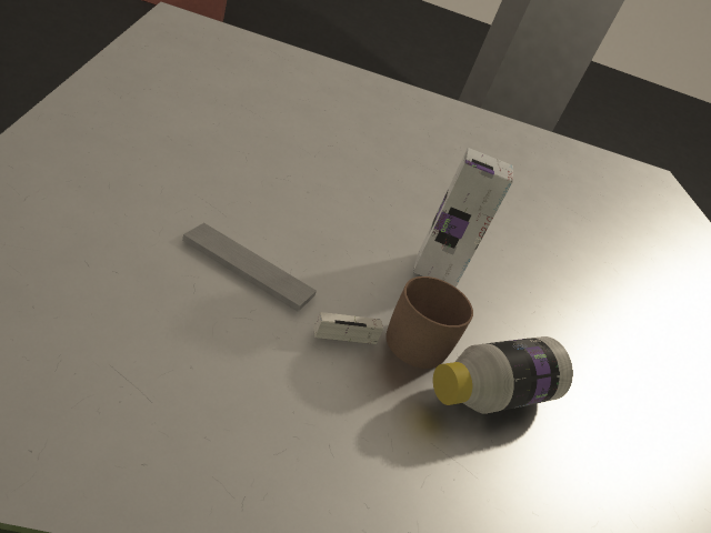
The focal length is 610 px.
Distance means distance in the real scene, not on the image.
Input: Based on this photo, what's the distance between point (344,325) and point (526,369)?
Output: 0.140 m.
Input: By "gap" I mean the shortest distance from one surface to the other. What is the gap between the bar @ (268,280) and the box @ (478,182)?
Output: 0.118 m.
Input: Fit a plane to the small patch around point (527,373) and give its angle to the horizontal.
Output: 38 degrees.
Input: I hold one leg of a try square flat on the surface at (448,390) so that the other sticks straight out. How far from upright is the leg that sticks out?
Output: 90 degrees.
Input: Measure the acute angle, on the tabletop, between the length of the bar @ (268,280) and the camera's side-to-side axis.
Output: 28 degrees.
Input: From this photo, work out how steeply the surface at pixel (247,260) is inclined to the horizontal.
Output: 0 degrees.
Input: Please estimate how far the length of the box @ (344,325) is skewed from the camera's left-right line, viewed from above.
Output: 9 degrees.
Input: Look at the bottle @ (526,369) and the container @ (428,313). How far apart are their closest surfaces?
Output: 0.009 m.
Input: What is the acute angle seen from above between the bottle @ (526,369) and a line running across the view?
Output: 25 degrees.
